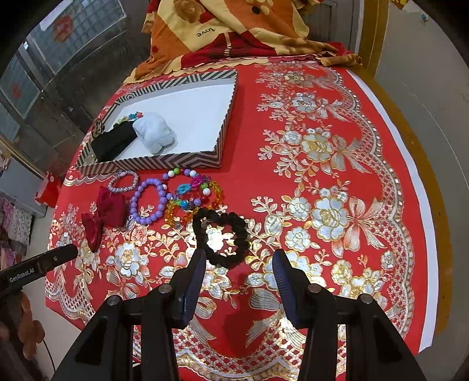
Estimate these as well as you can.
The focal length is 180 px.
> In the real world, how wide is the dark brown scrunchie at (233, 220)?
0.060 m.
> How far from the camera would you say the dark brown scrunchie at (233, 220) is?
0.199 m.
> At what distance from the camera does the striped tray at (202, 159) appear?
0.216 m.
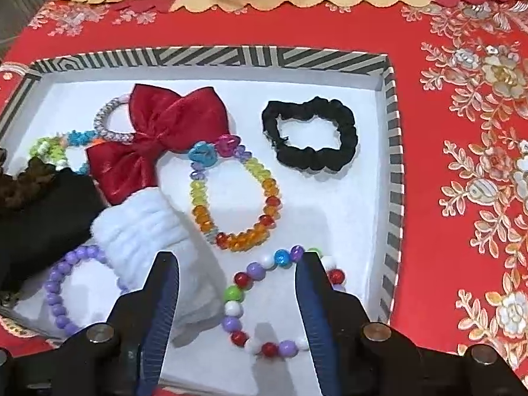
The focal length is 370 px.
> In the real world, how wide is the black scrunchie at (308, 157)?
0.062 m.
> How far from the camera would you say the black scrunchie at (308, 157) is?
0.224 m.
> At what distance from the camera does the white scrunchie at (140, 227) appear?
0.190 m.
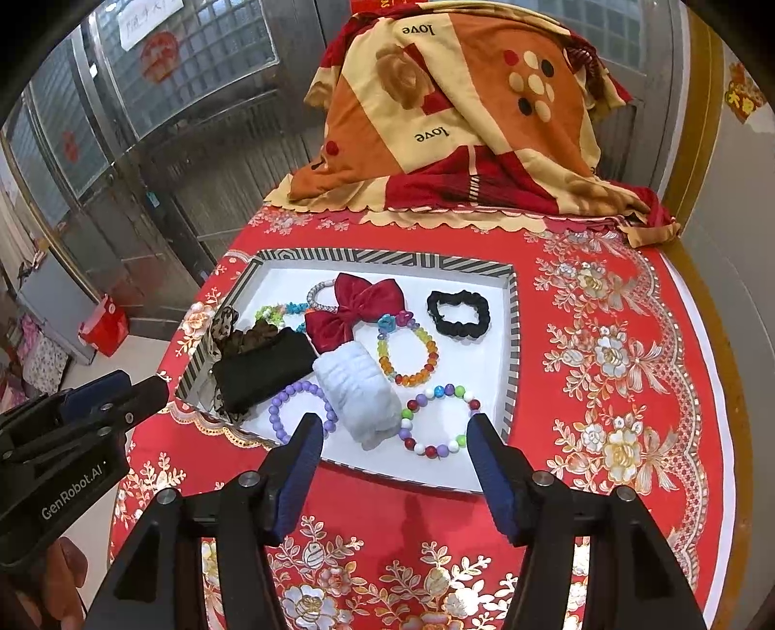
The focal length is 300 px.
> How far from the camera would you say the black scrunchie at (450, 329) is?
0.284 m.
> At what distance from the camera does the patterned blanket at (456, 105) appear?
0.373 m.
